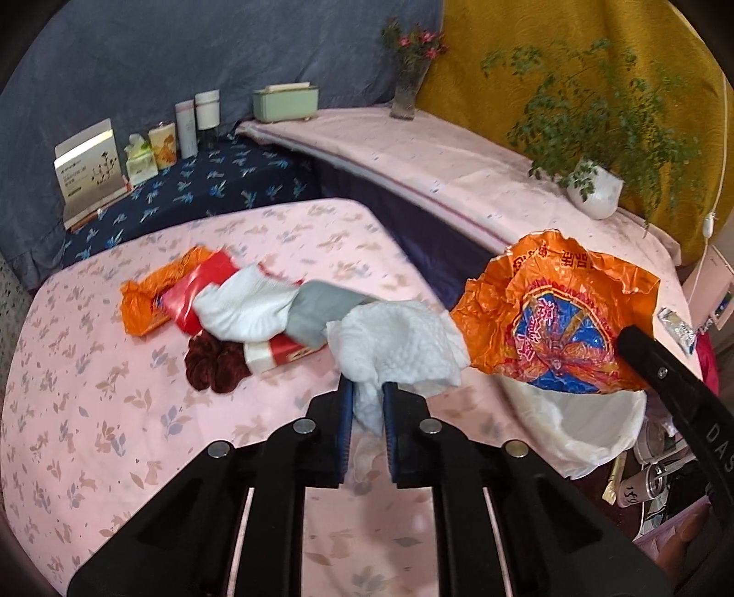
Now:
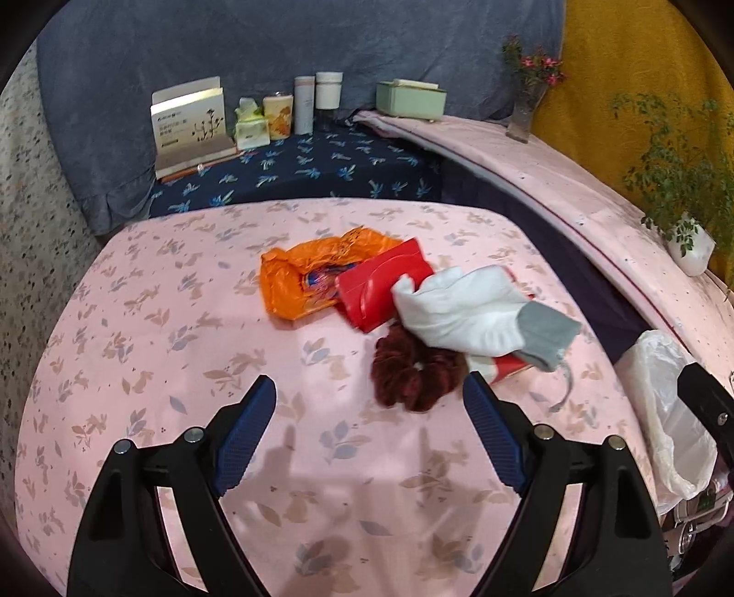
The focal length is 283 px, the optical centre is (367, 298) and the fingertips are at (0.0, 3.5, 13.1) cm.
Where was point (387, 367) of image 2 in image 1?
[191, 361]
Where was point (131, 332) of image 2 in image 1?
[55, 367]
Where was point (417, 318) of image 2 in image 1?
[203, 318]
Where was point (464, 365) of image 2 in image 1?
[245, 352]
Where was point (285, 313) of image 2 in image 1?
[136, 332]
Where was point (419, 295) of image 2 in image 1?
[198, 300]
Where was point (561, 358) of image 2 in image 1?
[325, 335]
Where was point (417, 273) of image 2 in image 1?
[221, 279]
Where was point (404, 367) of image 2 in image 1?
[201, 359]
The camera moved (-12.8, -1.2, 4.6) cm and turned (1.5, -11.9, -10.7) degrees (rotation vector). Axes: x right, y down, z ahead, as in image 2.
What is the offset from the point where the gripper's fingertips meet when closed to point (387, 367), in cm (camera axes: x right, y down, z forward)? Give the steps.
Match in image 1: (191, 361)
Lens distortion: too large to triangulate
Estimated depth ≈ 18.7 cm
Right of the camera = (x - centre x) * depth / focal length = (387 - 367) * 18.7 / 283 = 1.3 cm
Down from the camera = (y - centre y) * depth / focal length = (367 - 298) * 18.7 / 283 = 4.6 cm
Offset = (right, down, depth) - fingertips = (1.3, 4.6, 18.7) - (0.0, 3.5, 13.1) = (1.3, 1.1, 5.6) cm
Between the fingers? no
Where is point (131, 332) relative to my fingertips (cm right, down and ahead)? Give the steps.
Match in image 1: (55, 367)
Lens distortion: too large to triangulate
Estimated depth ≈ 20.6 cm
Right of the camera ≈ -23.5 cm
Down from the camera ≈ 3.4 cm
Offset = (right, down, depth) - fingertips = (-23.5, 3.4, 20.6) - (0.0, 3.5, 13.1) = (-23.5, -0.1, 7.5) cm
Between the fingers? no
